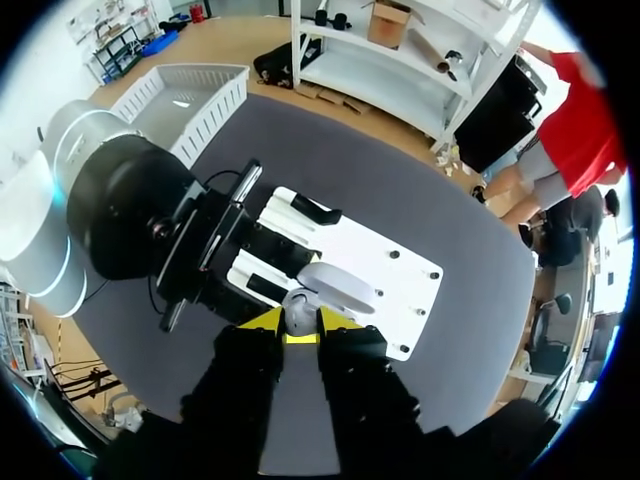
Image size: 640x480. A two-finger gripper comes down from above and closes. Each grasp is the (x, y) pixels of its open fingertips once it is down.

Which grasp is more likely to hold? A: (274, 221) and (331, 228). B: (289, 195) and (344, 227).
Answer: B

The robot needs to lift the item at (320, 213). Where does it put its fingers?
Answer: [[307, 227], [320, 202]]

